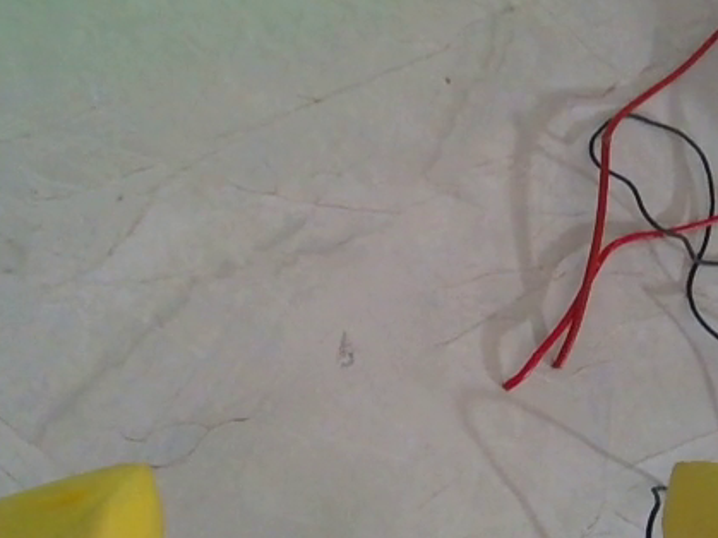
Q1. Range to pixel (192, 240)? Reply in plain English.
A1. Estimated at 224 millimeters.

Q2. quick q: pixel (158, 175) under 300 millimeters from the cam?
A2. yes

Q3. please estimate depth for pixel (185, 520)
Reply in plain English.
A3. It's roughly 205 millimeters from the lens.

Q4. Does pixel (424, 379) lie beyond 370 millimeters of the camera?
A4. no

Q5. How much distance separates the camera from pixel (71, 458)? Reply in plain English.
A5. Close to 203 millimeters.

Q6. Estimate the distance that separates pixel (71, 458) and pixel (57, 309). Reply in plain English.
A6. My estimate is 44 millimeters.

